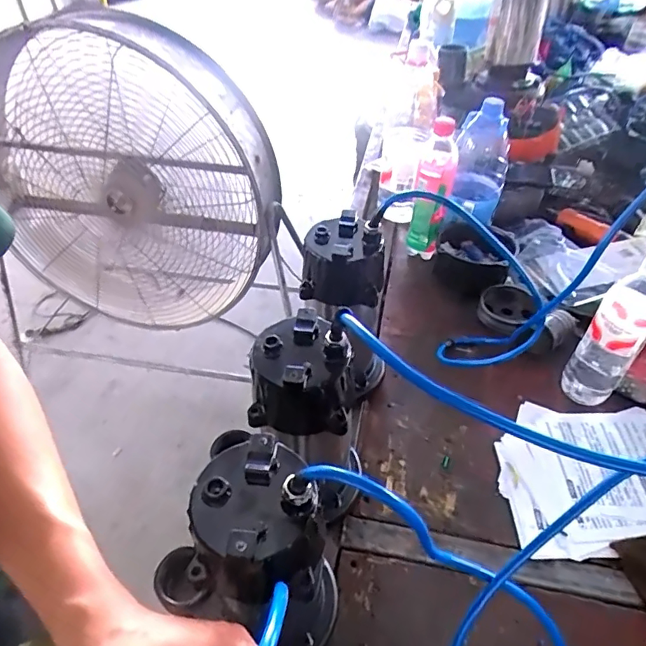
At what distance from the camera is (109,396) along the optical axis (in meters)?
1.679

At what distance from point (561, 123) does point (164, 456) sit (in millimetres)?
1460

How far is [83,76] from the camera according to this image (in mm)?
1079

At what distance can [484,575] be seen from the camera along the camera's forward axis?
0.379 metres

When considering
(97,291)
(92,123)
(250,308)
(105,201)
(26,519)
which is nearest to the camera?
(26,519)

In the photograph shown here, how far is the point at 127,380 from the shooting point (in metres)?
1.688

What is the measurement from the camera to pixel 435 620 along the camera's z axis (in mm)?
484

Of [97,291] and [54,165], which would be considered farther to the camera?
[97,291]

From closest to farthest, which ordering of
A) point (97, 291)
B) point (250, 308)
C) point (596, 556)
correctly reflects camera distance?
1. point (596, 556)
2. point (97, 291)
3. point (250, 308)

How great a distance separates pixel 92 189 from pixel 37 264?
406 millimetres

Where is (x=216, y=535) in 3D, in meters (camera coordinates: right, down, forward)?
(-0.066, 0.133, 0.310)

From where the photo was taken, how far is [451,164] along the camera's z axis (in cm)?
80.4

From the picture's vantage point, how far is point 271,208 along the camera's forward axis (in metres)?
1.297

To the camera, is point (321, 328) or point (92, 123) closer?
point (321, 328)

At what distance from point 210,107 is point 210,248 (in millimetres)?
347

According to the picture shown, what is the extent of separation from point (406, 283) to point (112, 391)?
122.6 cm

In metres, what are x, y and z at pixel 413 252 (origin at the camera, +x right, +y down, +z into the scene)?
(0.165, -0.128, 0.902)

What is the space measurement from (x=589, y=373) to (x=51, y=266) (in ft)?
4.762

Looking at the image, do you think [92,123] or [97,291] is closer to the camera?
[92,123]

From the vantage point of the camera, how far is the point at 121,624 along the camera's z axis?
27.7 centimetres

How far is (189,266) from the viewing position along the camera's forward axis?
134.3cm

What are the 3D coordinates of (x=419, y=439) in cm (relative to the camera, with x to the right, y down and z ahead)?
(12.4, 15.0, 64.2)

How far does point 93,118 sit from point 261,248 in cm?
48.8
